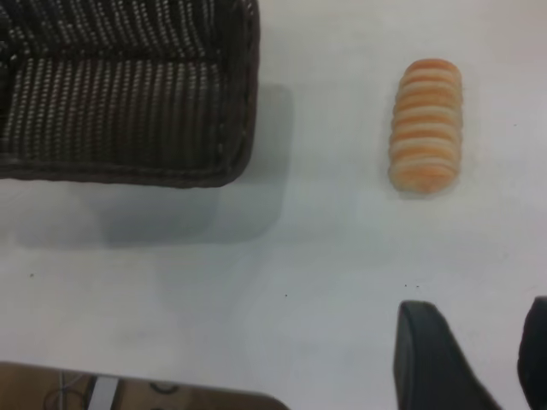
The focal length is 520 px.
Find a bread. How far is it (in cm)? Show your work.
Location: (426, 125)
Edges: (390, 124), (462, 128)
Span in pixels = √((462 - 390)² + (128 - 124)²) = 72 px
Real span ≈ 6.5 cm
Distance from the camera = focal length · real span / span in pixels = 520 · 6.5 / 72 = 46.9 cm
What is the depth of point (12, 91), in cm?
60.0
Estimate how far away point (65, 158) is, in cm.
55.9
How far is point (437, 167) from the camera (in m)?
0.453
